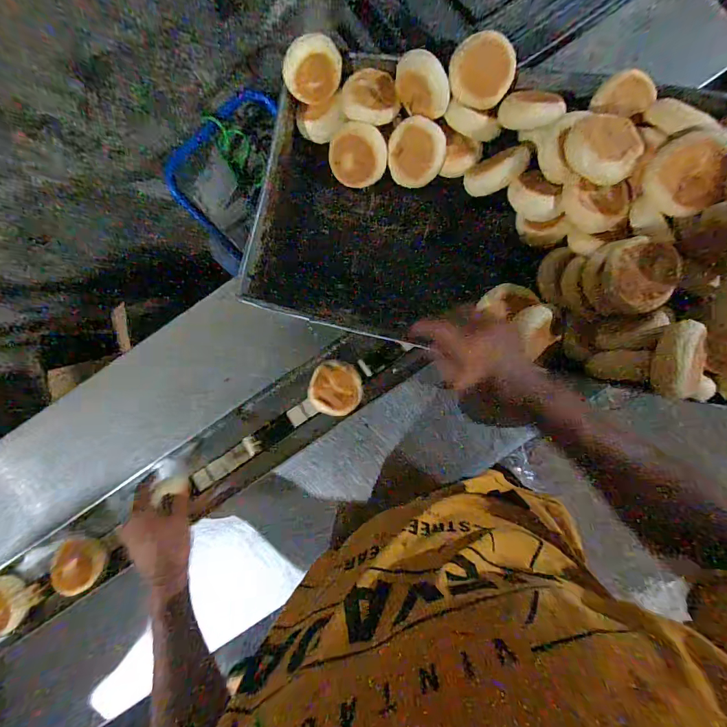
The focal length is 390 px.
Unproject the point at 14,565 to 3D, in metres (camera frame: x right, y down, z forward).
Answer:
(-0.542, 0.313, 0.601)

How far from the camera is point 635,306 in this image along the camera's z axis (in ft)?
1.506

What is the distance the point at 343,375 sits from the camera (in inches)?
22.66

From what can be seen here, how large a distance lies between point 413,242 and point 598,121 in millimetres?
254

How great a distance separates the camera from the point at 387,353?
1.869ft

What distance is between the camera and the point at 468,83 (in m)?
0.513

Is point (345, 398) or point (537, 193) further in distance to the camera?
point (345, 398)

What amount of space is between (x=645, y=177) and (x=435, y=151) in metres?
0.256

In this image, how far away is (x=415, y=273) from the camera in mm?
565

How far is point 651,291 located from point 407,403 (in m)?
0.327

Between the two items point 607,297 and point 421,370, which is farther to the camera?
point 421,370

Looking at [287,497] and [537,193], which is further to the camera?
[287,497]

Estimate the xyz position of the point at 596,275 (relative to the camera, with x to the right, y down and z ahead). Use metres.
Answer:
(0.290, -0.110, 0.483)

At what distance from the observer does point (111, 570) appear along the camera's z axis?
1.902 ft

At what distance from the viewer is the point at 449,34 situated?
490 millimetres

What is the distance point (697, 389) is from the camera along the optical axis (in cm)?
43.6

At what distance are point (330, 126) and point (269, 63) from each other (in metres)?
0.102

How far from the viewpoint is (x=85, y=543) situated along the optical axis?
22.54 inches

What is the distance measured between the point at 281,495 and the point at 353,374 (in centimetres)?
20.5

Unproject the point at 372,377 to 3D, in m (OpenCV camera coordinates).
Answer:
(0.013, 0.021, 0.571)

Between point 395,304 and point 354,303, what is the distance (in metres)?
0.060
